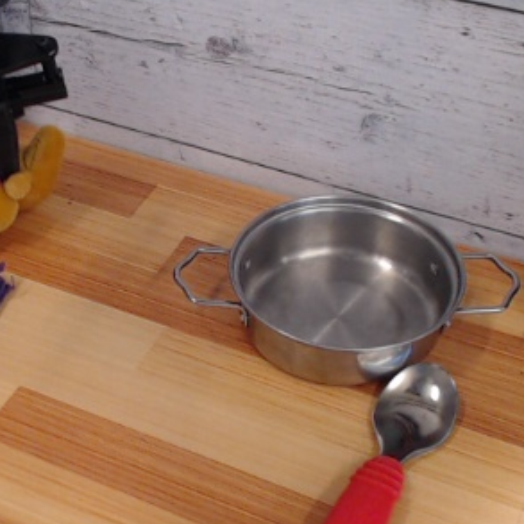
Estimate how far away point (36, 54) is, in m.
0.468
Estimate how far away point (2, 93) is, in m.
0.479
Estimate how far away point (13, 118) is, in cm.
48.4
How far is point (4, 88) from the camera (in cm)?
48.0
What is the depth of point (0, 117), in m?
0.482
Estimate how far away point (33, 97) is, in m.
0.488
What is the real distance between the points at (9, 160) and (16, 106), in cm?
2.8
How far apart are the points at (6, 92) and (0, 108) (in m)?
0.008
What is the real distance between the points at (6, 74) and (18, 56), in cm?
1.4
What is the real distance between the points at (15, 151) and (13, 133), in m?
0.012
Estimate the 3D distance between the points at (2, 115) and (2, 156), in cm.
2.7
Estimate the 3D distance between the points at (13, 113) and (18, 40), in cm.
3.1
